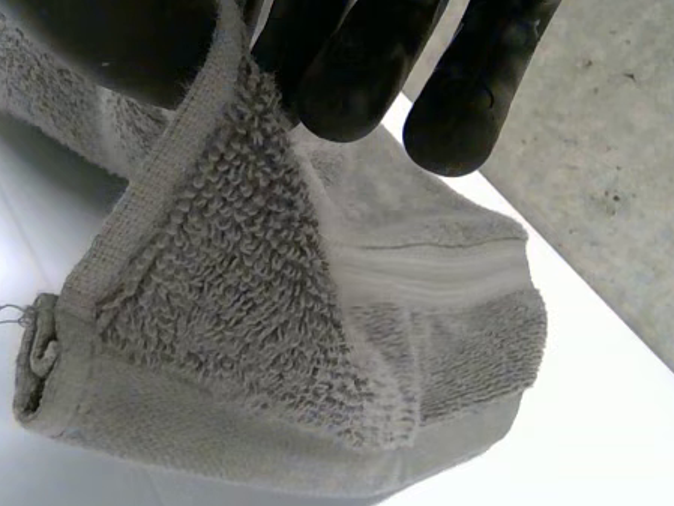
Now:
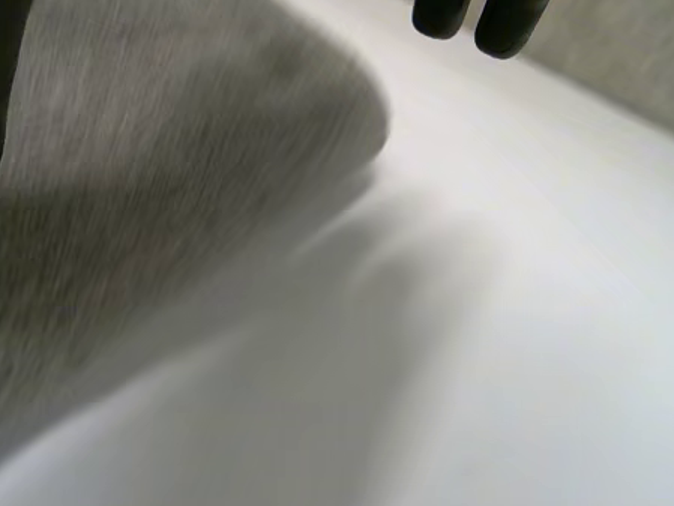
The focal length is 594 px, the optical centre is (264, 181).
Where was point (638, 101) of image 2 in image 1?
[504, 180]
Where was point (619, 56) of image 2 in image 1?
[499, 139]
